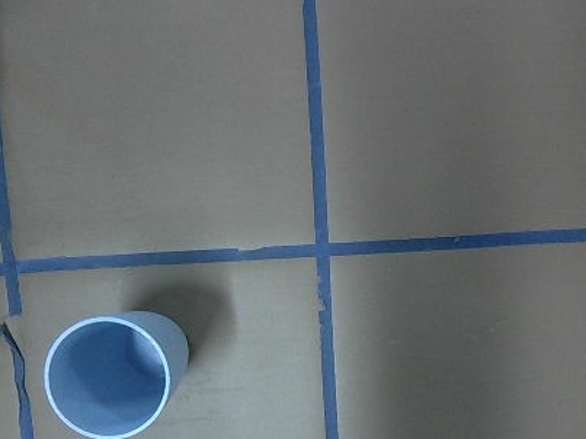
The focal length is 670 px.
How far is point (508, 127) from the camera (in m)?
0.468
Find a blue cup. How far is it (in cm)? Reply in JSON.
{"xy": [115, 367], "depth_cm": 48.5}
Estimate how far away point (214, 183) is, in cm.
48.0
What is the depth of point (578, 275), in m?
0.484
